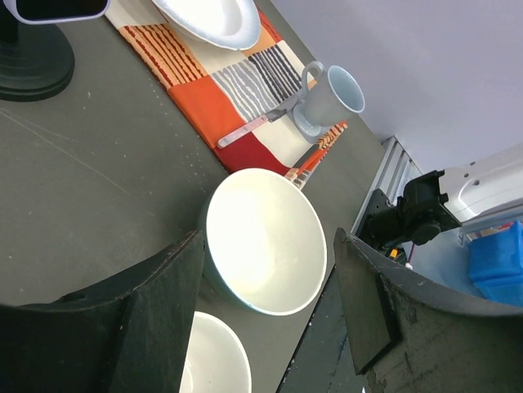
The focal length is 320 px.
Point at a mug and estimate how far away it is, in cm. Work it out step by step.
Location: (335, 98)
Edge pixels: (292, 115), (352, 76)
Size in the image = sqrt((352 - 292)^2 + (115 - 76)^2) = 72 px
Real size: about 11.6 cm
Distance from the camera = focal length * real size / size in the image = 320 * 11.6 / 72 = 51.6 cm
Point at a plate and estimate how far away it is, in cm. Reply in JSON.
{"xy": [225, 24], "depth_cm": 50.4}
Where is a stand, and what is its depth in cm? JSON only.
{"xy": [37, 56], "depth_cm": 30.7}
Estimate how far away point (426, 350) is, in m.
0.061
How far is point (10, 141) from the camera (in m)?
0.282
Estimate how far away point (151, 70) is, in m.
0.403
